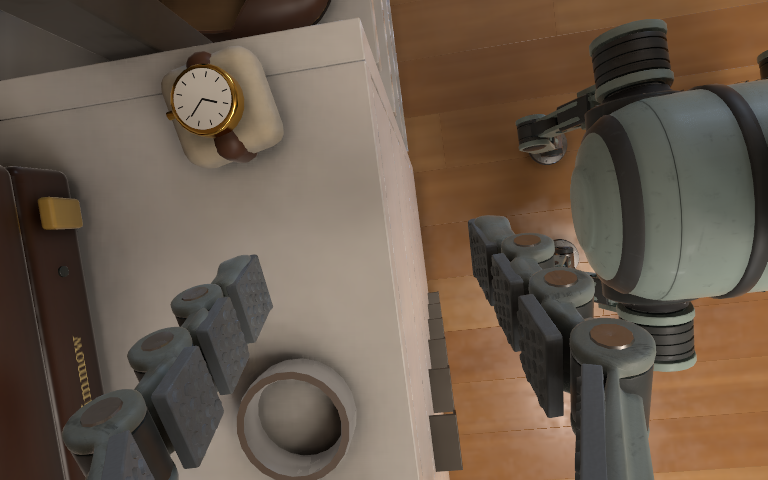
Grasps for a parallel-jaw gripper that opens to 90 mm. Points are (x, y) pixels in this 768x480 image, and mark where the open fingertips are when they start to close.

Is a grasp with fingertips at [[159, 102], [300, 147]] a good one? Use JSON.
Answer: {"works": true}

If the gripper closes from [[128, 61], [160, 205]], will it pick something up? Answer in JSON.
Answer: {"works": false, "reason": "misses"}

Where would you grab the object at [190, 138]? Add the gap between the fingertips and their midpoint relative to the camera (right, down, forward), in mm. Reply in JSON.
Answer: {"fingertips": [[170, 137], [295, 88]], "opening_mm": 72, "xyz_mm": [-79, -66, 232]}

